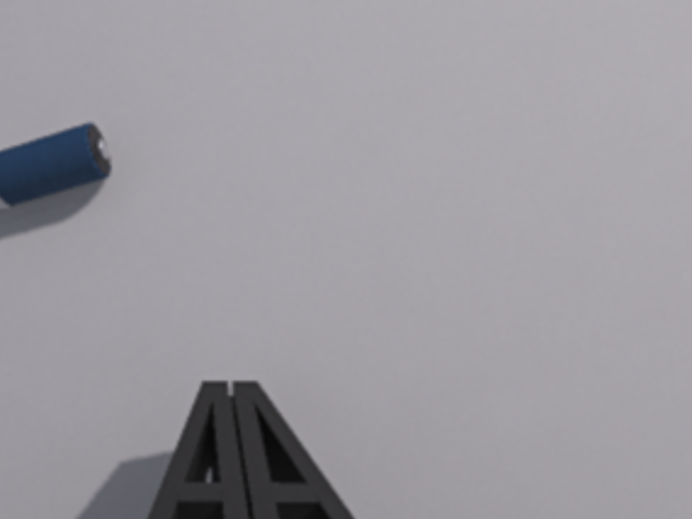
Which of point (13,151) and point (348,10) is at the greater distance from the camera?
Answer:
point (348,10)
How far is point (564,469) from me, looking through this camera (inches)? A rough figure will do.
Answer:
about 5 in
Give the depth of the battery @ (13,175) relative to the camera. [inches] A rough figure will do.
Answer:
about 5 in
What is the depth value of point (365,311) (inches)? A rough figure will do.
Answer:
about 5 in
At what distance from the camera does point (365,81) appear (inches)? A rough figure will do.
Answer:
about 5 in
